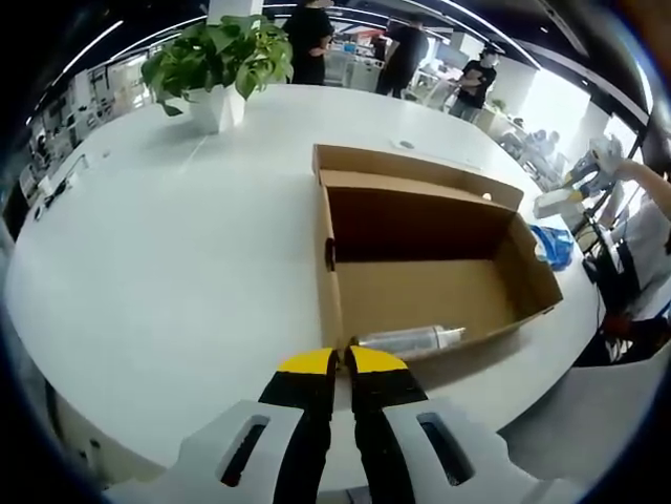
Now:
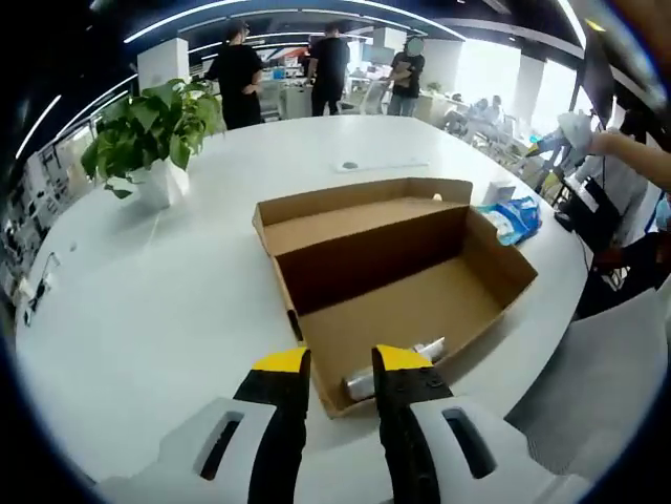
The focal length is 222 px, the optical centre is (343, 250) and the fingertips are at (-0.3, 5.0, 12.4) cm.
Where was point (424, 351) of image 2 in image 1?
[442, 334]
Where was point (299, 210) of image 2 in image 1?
[353, 164]
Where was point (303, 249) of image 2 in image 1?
[356, 189]
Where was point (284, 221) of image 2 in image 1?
[337, 169]
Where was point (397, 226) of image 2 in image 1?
[448, 202]
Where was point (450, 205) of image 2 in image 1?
[499, 205]
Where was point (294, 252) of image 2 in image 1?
[346, 189]
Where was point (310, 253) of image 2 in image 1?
[361, 198]
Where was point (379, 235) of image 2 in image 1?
[430, 205]
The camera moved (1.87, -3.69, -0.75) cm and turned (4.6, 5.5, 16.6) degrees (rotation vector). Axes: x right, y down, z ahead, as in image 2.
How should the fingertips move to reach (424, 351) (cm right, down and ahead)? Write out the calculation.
Same point in image 1: (442, 334)
Lens distortion: too large to triangulate
Depth ~ 20.7 cm
Right of the camera ~ 8.6 cm
Down from the camera ~ 10.7 cm
From the fingertips = (right, down, depth) - fingertips = (8.6, 10.7, 20.7) - (-0.3, 5.0, 12.4) = (8.9, 5.7, 8.3) cm
Between the fingers? no
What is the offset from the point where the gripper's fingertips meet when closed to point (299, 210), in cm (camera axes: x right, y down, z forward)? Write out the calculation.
Same point in image 1: (353, 164)
Lens distortion: too large to triangulate
Depth ~ 35.3 cm
Right of the camera ~ -7.2 cm
Down from the camera ~ -6.5 cm
From the fingertips = (right, down, depth) - fingertips = (-7.2, -6.5, 35.3) - (-0.3, 5.0, 12.4) = (-6.9, -11.5, 22.9) cm
Between the fingers? no
